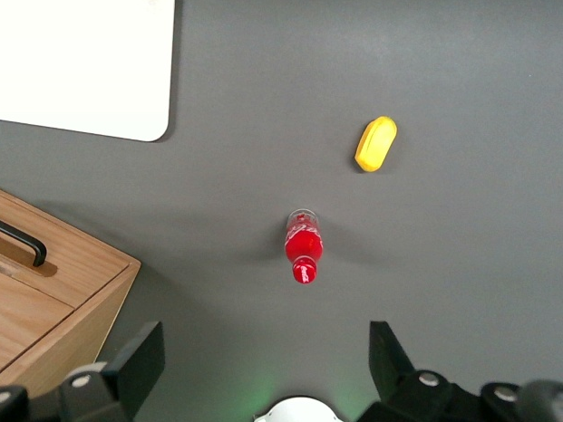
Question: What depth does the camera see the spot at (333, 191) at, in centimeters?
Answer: Roughly 56.4 cm.

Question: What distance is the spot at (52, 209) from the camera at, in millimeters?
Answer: About 591 mm.

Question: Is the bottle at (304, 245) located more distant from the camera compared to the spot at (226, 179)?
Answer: no

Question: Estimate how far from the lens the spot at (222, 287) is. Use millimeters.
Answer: About 618 mm.

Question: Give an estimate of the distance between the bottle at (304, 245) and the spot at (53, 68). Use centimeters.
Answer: My estimate is 46.3 cm.

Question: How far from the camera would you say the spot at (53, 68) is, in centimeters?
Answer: I'd say 52.6 cm.

